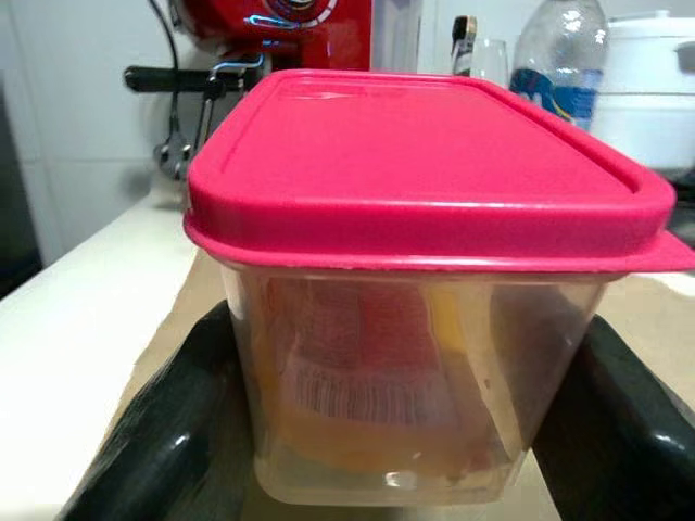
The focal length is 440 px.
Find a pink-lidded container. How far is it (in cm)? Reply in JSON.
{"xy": [418, 236], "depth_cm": 5.3}
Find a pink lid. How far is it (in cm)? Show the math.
Pixel: (365, 170)
Opposite edges: (191, 166), (659, 177)
Apparent span = sqrt((659 - 191)**2 + (177 - 166)**2) = 468 px
Real span ~ 6.5 cm
Depth = focal length * real span / apparent span = 440 * 6.5 / 468 = 6.1 cm
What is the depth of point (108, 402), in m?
0.18
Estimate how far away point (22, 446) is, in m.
0.15
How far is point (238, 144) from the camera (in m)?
0.07
